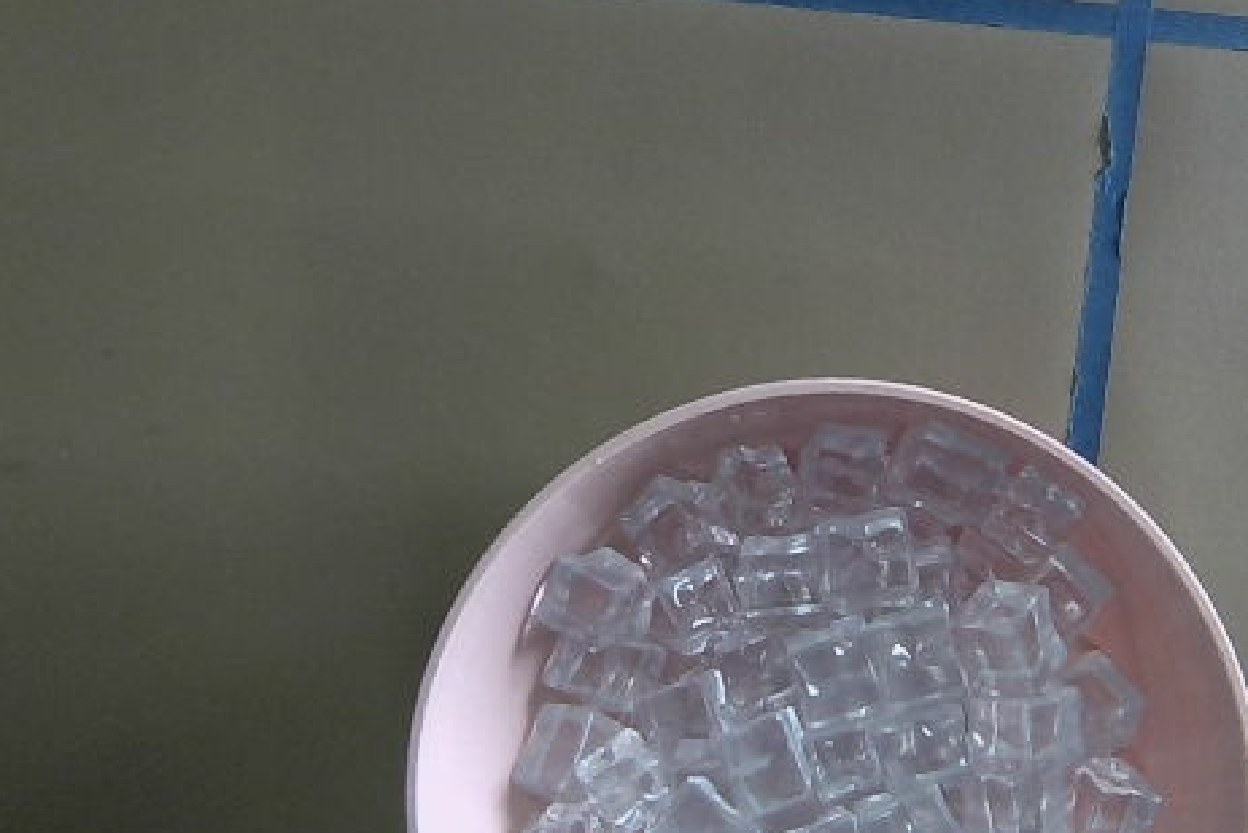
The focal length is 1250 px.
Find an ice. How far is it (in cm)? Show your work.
Pixel: (597, 591)
Endpoints: (545, 578), (646, 608)
Size in the image = √((646 - 545)² + (608 - 578)²) = 105 px
Physical size ≈ 2.9 cm
Distance = focal length × physical size / size in the image = 1250 × 2.9 / 105 = 34.5 cm
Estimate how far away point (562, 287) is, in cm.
39.0
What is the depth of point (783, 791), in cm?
33.4
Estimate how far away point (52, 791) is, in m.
0.399
